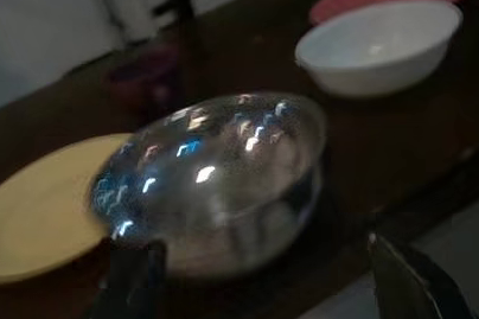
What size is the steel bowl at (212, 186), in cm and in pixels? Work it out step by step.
True size ≈ 18.6 cm
Edge pixels: (90, 186), (321, 186)
Size in the image = 321 − 90 = 231 px
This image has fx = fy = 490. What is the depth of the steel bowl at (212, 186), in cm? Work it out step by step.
Distance = focal length × true size ÷ size in the image = 490 × 18.6 ÷ 231 = 39.5 cm
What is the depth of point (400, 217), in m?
0.375
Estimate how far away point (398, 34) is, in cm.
54.0
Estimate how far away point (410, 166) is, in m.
0.392
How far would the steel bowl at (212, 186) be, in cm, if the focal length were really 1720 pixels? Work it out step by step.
Distance = focal length × true size ÷ size in the image = 1720 × 18.6 ÷ 231 = 138.5 cm
